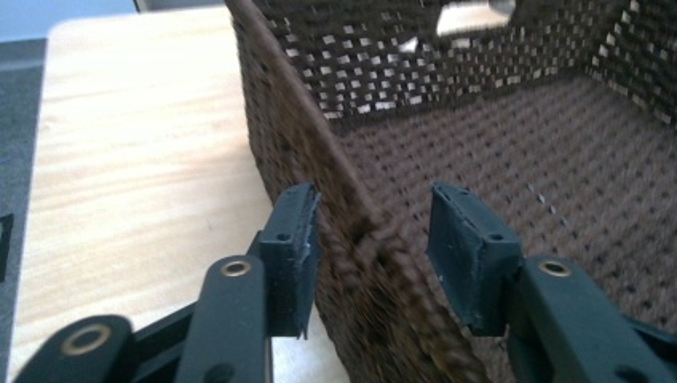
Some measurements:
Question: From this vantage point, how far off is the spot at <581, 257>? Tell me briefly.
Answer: Close to 21.6 cm.

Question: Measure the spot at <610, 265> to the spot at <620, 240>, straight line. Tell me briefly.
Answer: I'd say 2.5 cm.

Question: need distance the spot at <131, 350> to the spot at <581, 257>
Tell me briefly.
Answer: approx 24.6 cm

